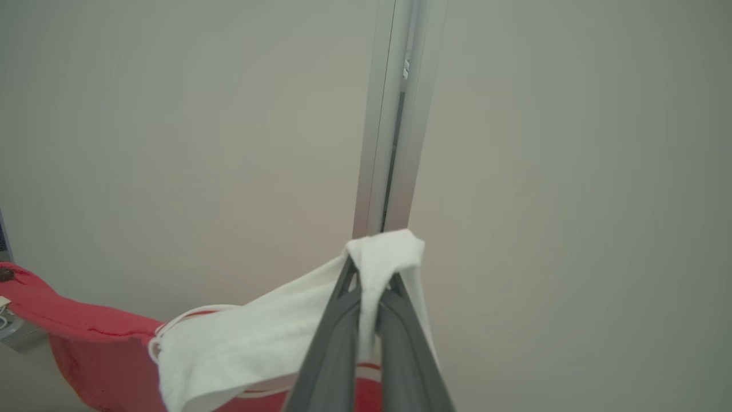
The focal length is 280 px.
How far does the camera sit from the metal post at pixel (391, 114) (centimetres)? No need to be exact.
roughly 35 cm

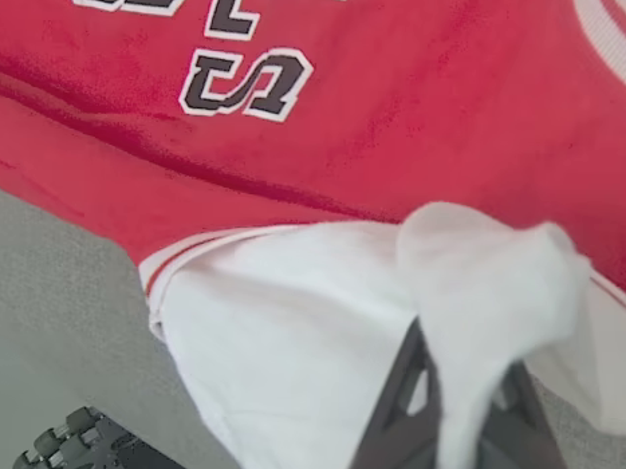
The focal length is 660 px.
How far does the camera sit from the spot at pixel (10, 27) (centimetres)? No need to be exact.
roughly 31 cm

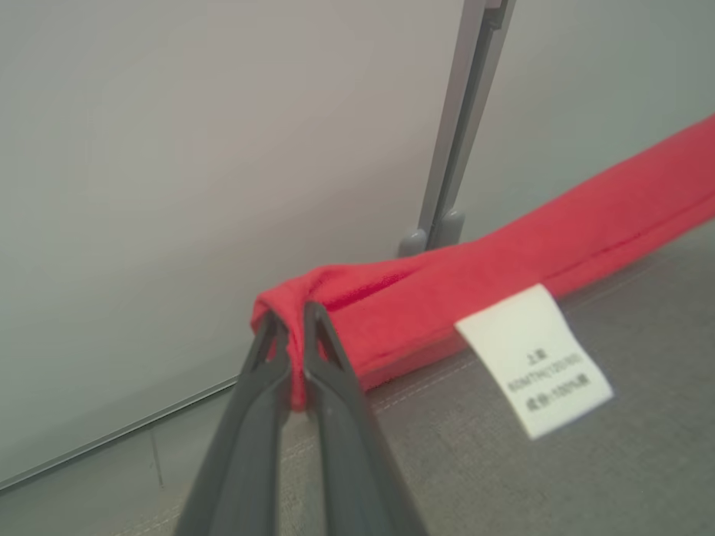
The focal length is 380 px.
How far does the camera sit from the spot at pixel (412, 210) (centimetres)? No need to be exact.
roughly 49 cm

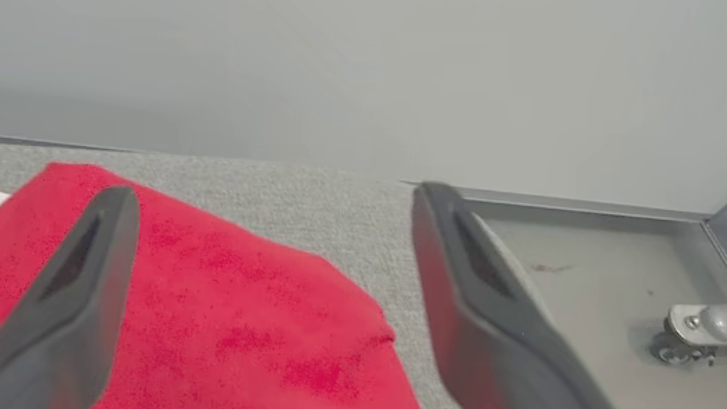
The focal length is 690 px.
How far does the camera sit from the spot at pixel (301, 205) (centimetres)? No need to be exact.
roughly 33 cm

